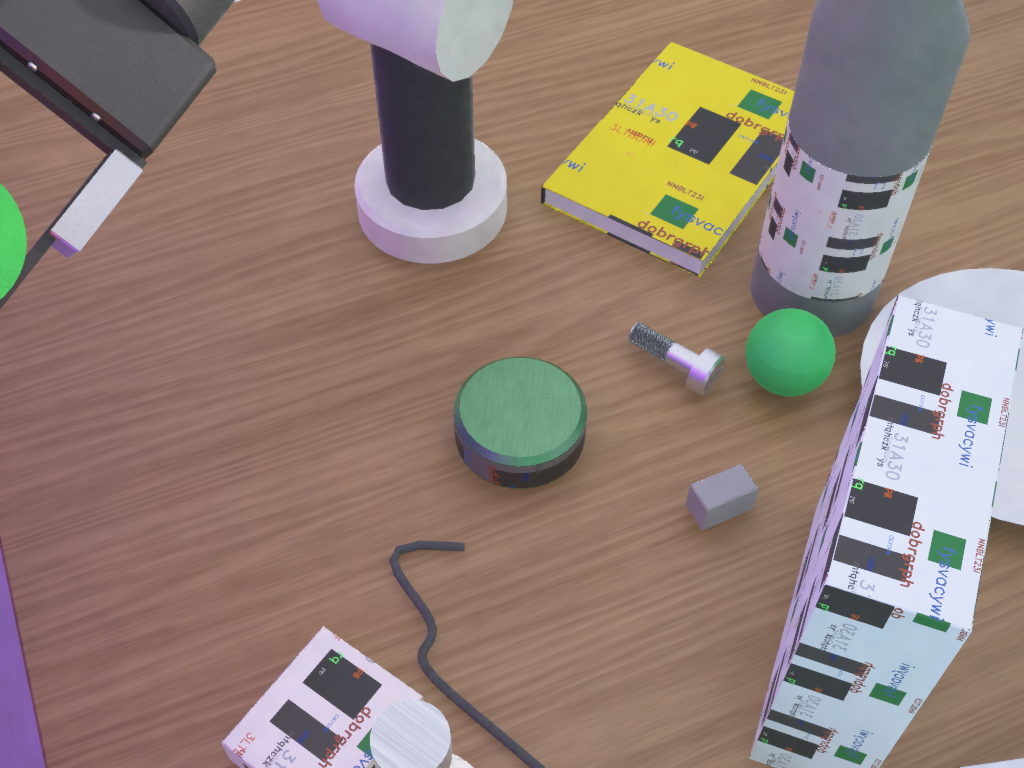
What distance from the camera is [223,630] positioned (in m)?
0.74

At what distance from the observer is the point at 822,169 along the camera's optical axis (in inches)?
29.79

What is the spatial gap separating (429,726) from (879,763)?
0.939ft

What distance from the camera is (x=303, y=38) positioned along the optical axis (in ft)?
3.49

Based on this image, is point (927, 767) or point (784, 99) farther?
point (784, 99)

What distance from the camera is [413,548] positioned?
77.1 centimetres

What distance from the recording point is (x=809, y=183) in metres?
0.77

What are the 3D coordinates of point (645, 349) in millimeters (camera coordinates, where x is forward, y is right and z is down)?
(851, 90, -23)

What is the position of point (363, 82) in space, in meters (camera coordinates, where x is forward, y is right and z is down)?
(1.031, -0.122, -0.247)

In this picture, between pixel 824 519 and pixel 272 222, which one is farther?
pixel 272 222

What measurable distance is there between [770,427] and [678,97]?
0.30 m

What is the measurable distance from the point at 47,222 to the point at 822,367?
0.57m

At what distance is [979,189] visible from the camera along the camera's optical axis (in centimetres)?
95.9

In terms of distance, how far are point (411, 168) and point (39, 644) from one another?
0.39 metres

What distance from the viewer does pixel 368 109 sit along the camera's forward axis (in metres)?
1.01

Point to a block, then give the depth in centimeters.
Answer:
[721,496], 76.7 centimeters

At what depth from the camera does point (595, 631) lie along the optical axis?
0.74m
